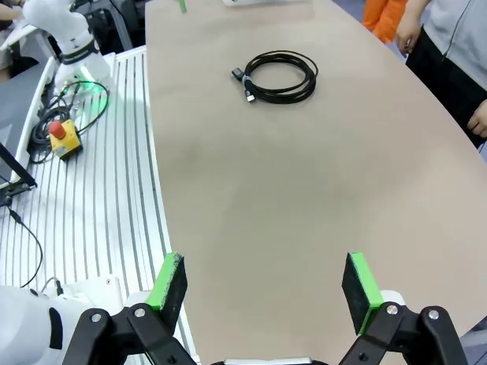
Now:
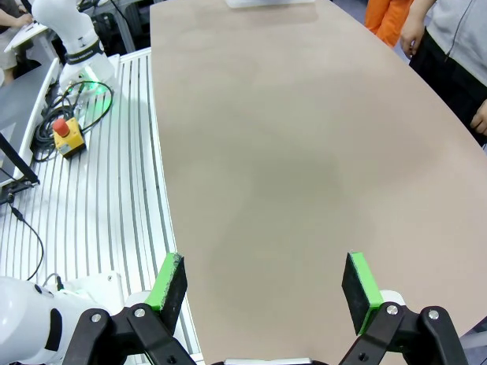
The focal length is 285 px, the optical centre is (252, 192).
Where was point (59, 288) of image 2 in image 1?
[58, 292]
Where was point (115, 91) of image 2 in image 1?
[111, 91]
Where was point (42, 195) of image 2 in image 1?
[39, 197]
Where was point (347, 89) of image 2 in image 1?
[343, 90]
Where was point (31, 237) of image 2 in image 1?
[30, 240]
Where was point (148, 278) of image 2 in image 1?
[146, 281]
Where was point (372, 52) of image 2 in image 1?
[369, 51]
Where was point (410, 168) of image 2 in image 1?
[406, 172]
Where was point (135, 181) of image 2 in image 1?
[131, 183]
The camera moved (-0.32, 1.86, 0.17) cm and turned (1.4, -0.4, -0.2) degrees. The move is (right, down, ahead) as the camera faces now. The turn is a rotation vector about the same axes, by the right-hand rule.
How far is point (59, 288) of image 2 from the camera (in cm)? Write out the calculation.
Match in image 1: (58, 292)
Lens distortion: too large to triangulate
Estimated depth ≈ 42.5 cm
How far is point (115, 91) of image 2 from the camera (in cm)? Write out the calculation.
Match in image 1: (111, 91)
Lens distortion: too large to triangulate
Estimated depth ≈ 80.0 cm
